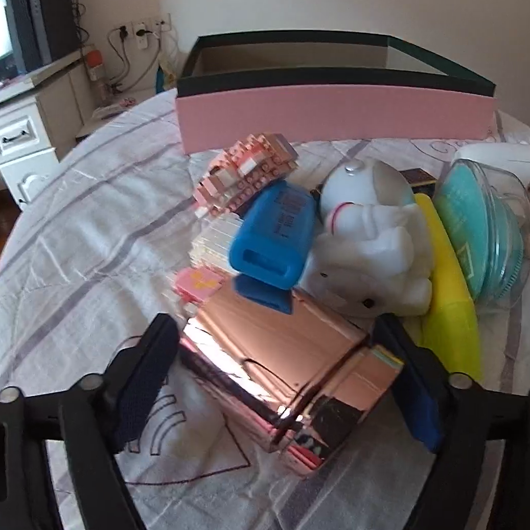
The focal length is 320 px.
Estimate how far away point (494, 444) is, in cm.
7.4
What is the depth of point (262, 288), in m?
0.09
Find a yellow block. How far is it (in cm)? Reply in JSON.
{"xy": [449, 307], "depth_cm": 10.1}
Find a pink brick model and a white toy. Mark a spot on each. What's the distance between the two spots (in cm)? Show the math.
Pink brick model: pixel (245, 174), depth ≈ 13.4 cm
White toy: pixel (372, 246), depth ≈ 9.9 cm
Offset in the image plane ≈ 5.3 cm
Depth offset = 13.4 − 9.9 = 3.5 cm
Total distance = √(offset in the image plane² + depth offset²) = √(5.3² + 3.5²) = 6.4 cm
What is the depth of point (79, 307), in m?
0.12
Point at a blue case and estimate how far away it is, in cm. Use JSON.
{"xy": [275, 235], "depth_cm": 9.0}
